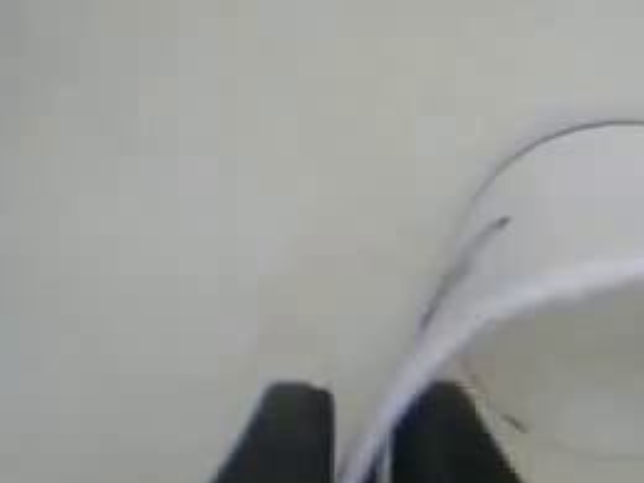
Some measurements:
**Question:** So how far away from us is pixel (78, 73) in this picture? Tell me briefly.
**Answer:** Pixel (78, 73) sits 19.2 centimetres from the camera.

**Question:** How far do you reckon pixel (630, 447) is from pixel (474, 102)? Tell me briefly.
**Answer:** Pixel (474, 102) lies at a distance from pixel (630, 447) of about 6.0 centimetres.

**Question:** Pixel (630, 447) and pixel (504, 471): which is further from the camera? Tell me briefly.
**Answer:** Of pixel (630, 447) and pixel (504, 471), the one sitting further away is pixel (630, 447).

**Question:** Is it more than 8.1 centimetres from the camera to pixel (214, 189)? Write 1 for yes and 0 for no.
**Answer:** 1

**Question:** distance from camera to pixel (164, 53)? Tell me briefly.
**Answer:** The distance between the lens and pixel (164, 53) is 18.9 centimetres.

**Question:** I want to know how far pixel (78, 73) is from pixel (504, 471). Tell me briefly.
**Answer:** Going straight from pixel (78, 73) to pixel (504, 471) covers 11.6 centimetres.

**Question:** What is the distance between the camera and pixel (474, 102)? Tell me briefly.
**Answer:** The depth of pixel (474, 102) is 18.4 centimetres.

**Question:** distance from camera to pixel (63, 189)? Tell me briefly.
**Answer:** Measured from the camera, pixel (63, 189) is 19.9 centimetres away.

